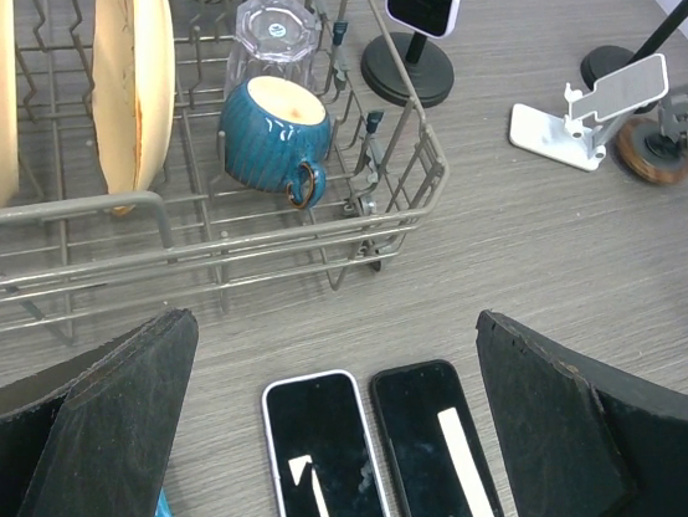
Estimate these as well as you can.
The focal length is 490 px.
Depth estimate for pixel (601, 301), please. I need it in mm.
481 millimetres or so.
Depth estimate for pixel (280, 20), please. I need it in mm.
388 millimetres or so.
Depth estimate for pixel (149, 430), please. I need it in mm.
113 millimetres or so.
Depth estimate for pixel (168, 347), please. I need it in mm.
125 millimetres or so.
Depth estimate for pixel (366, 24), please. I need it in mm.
605 millimetres or so.
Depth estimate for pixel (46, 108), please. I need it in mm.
455 millimetres or so.
